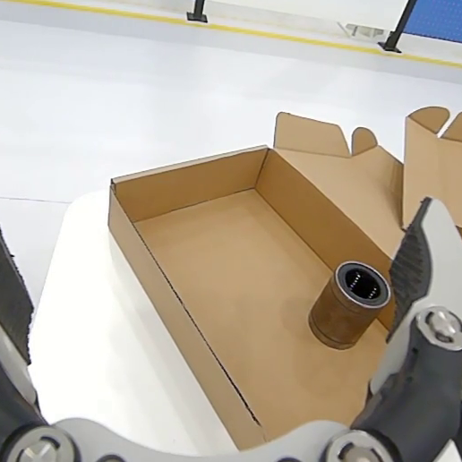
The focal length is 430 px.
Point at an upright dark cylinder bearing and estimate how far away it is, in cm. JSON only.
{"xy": [349, 307], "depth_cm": 36.5}
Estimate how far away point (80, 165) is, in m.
1.544
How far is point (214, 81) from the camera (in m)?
2.159
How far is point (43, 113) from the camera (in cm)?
171.9
